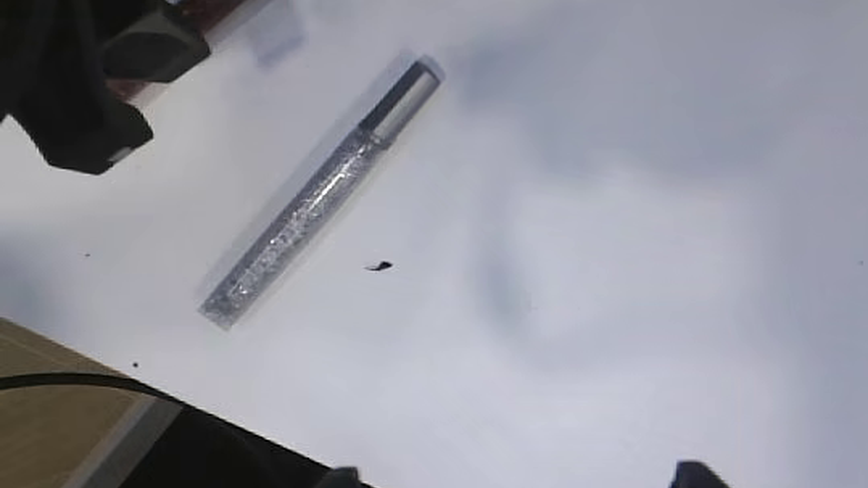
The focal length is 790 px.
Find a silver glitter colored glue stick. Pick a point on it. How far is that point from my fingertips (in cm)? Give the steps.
Where the fingertips would meet: pixel (511, 487), depth ≈ 12.1 cm
Silver glitter colored glue stick: pixel (338, 177), depth ≈ 29.4 cm
Forward = object depth - fingertip depth = 29.4 - 12.1 = 17.3 cm
Right of the fingertips ≈ -6.6 cm
Down from the fingertips ≈ -7.9 cm
Distance = sqrt(forward^2 + right^2 + down^2) = sqrt(17.3^2 + (-6.6)^2 + (-7.9)^2) = 20.1 cm
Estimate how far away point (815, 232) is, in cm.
28.9
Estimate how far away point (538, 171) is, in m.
0.297
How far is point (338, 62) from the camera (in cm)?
29.8
